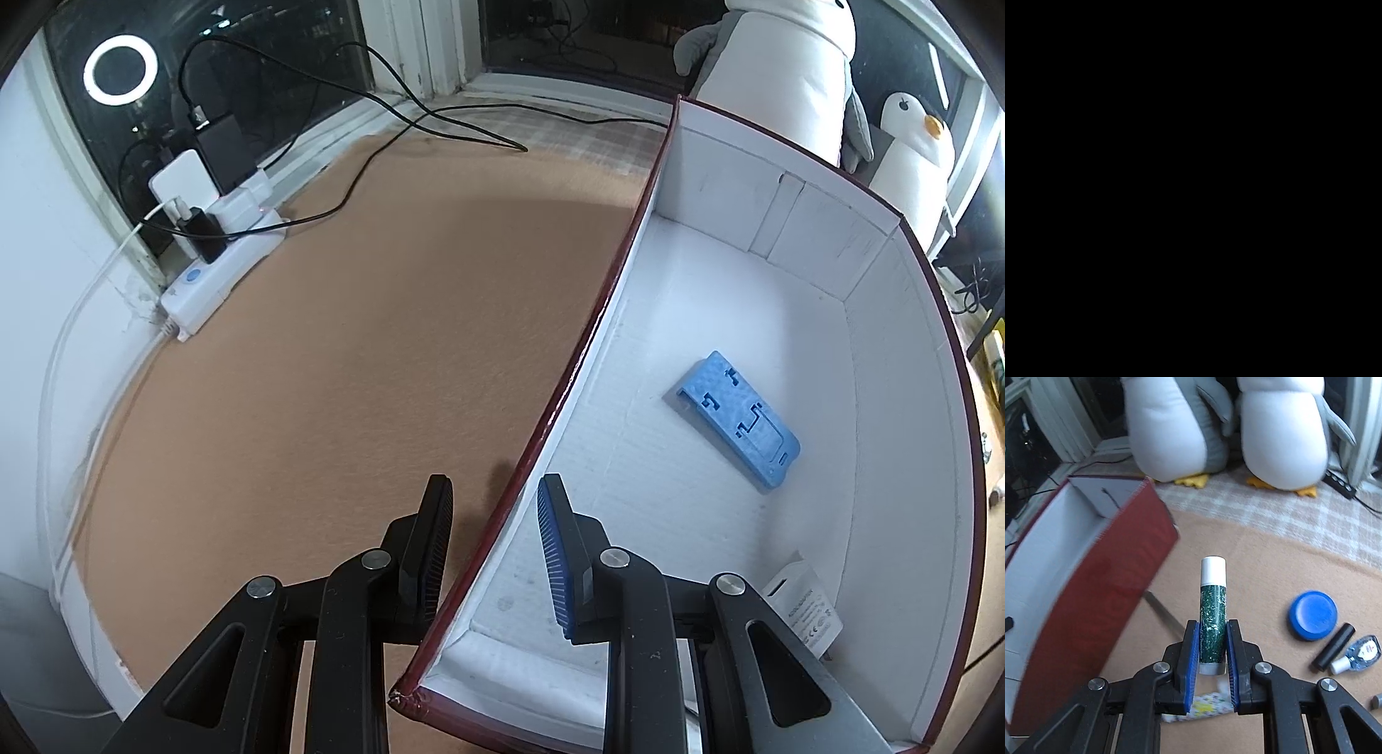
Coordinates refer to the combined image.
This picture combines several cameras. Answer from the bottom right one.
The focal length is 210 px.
- What distance separates the glue stick at (x=1212, y=611) from the camera (cm)? Roughly is fine. Answer in JSON.
- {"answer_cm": 12}
- Measure longest side of the glue stick at (x=1212, y=611). Answer in cm. Roughly is fine. Answer in JSON.
- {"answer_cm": 7}
- Does a 3 cm opening suffice to grasp the glue stick at (x=1212, y=611) across its width? Answer in JSON.
- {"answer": true}
